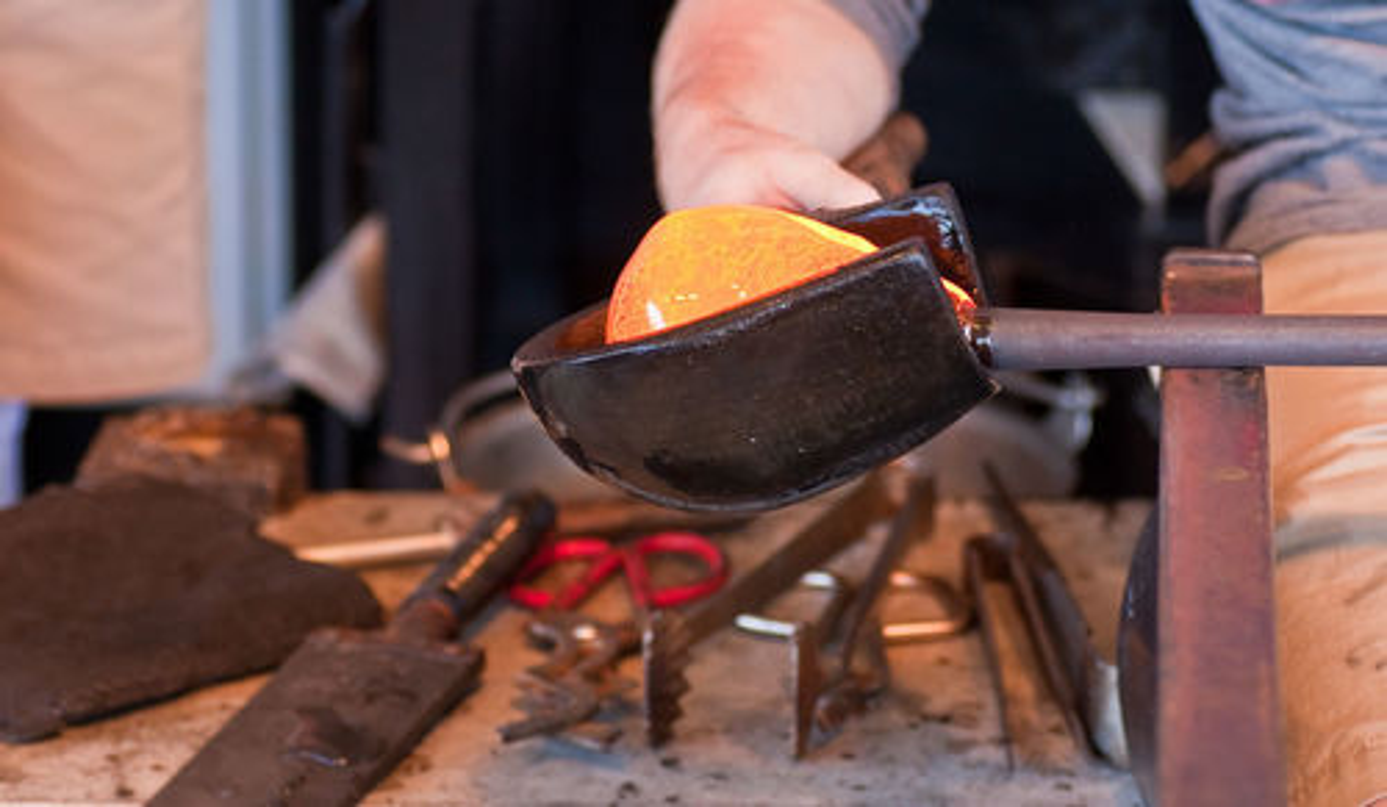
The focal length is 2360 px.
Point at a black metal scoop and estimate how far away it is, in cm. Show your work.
Pixel: (772, 375)
Opposite edges: (556, 442), (977, 292)
Size in the image = sqrt((977 - 556)^2 + (442 - 292)^2) = 447 px
Physical size: about 15.3 cm
Depth = focal length * physical size / size in the image = 2360 * 15.3 / 447 = 80.8 cm
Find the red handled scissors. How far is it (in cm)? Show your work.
Pixel: (625, 564)
Opposite edges: (517, 578), (725, 561)
Size in the image = sqrt((725 - 517)^2 + (578 - 561)^2) = 209 px
Physical size: about 10.6 cm
Depth = focal length * physical size / size in the image = 2360 * 10.6 / 209 = 119.7 cm
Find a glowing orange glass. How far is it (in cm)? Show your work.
Pixel: (725, 264)
Opposite edges: (617, 287), (952, 284)
Size in the image = sqrt((952 - 617)^2 + (287 - 284)^2) = 335 px
Physical size: about 11.9 cm
Depth = focal length * physical size / size in the image = 2360 * 11.9 / 335 = 83.8 cm
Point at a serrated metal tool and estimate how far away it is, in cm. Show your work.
Pixel: (747, 600)
Opposite edges: (644, 689), (883, 478)
Size in the image = sqrt((883 - 644)^2 + (689 - 478)^2) = 319 px
Physical size: about 15.0 cm
Depth = focal length * physical size / size in the image = 2360 * 15.0 / 319 = 111.0 cm
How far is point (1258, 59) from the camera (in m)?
1.100
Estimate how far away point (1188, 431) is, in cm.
83.9
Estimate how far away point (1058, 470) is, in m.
1.602
